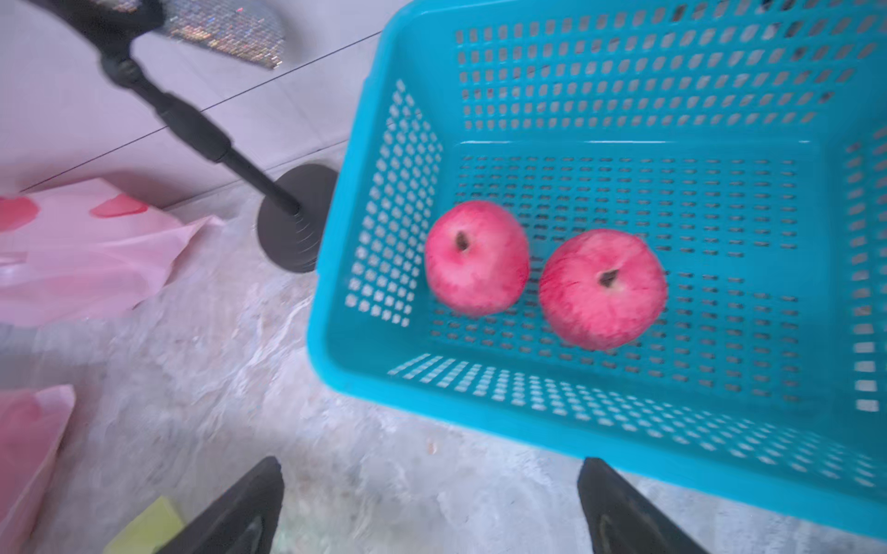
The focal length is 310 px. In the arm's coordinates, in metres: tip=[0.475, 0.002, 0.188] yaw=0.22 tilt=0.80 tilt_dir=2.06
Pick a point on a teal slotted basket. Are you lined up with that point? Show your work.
Teal slotted basket: pixel (691, 125)
Going straight down, the gripper lands at: (489, 421)
Error right in the picture ≈ 0.169 m
Error up in the picture ≈ 0.208 m
Picture right, in the arm's axes = (cos(yaw), sin(yaw)) = (cos(0.22), sin(0.22)) = (0.976, 0.218)
Picture up, in the arm's axes = (-sin(yaw), cos(yaw)) = (-0.218, 0.976)
Move = error right · picture right + error up · picture up = 0.169 · (0.976, 0.218) + 0.208 · (-0.218, 0.976) = (0.120, 0.240) m
Target = tip + move = (0.475, 0.002) + (0.120, 0.240) = (0.595, 0.242) m
Distance to move = √(0.120² + 0.240²) = 0.268 m
Lined up (within 0.02 m)? 0.268 ≥ 0.02, so no
